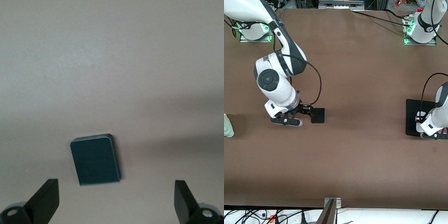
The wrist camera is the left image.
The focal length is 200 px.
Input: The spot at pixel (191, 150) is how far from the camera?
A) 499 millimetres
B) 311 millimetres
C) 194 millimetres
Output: B
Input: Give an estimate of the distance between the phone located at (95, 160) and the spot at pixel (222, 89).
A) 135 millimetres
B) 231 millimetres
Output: B
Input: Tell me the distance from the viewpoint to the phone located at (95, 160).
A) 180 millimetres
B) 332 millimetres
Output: B
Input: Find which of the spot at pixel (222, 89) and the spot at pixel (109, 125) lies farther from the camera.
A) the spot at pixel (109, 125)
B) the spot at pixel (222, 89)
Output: A
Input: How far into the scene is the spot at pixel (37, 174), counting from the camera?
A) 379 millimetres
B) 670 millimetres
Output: A
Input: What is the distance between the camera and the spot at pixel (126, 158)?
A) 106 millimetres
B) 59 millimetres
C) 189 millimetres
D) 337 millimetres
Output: D
